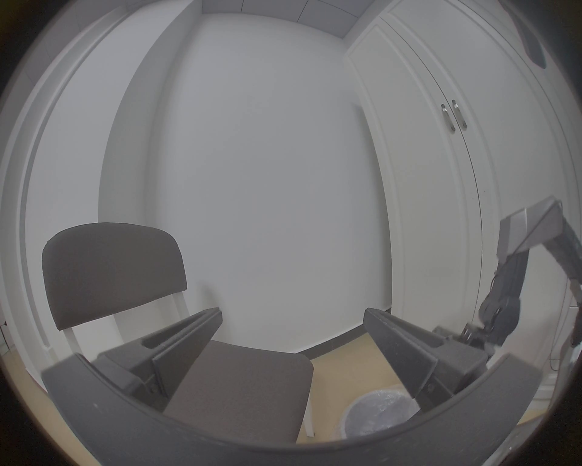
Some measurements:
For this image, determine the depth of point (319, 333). 29.9 inches, roughly.
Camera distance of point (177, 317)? Point (177, 317) sits about 21.0 inches away.
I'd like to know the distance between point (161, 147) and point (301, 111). Roughly 30.1 inches in a straight line.
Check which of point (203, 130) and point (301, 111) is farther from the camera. It's point (301, 111).
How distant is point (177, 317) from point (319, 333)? It comes to 27.9 inches.
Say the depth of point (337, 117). 33.8 inches from the camera.
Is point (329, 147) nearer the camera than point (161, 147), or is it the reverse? Point (161, 147) is closest.
